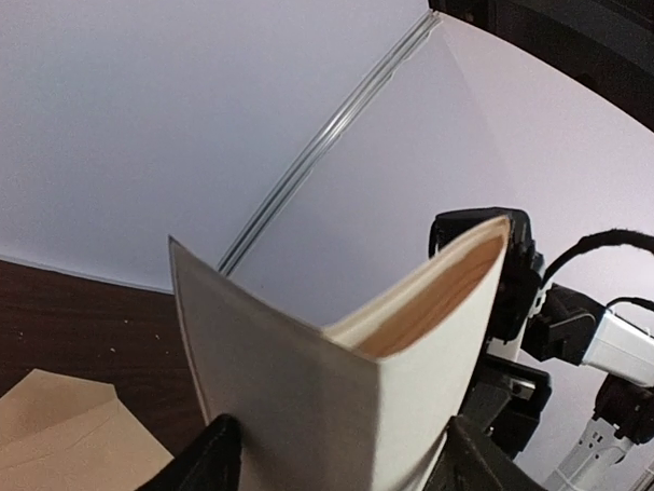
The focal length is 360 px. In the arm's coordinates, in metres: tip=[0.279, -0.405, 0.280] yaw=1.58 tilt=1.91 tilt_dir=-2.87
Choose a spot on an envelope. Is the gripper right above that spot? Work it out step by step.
Envelope: at (63, 436)
Where the gripper would land: below the picture
Offset right in the picture ≈ -0.135 m
Offset up in the picture ≈ 0.151 m
Picture right, in the arm's axes = (cos(yaw), sin(yaw)) = (cos(1.58), sin(1.58)) = (-0.009, 1.000)
Picture up, in the arm's axes = (-sin(yaw), cos(yaw)) = (-1.000, -0.009)
Move = offset right * picture right + offset up * picture up = -0.135 * (-0.009, 1.000) + 0.151 * (-1.000, -0.009) = (-0.150, -0.136) m
Goal = tip + move = (0.279, -0.405) + (-0.150, -0.136) = (0.129, -0.541) m
Length of the move = sqrt((-0.150)^2 + (-0.136)^2) = 0.202 m
Lined up (within 0.02 m)? 0.202 >= 0.02, so no
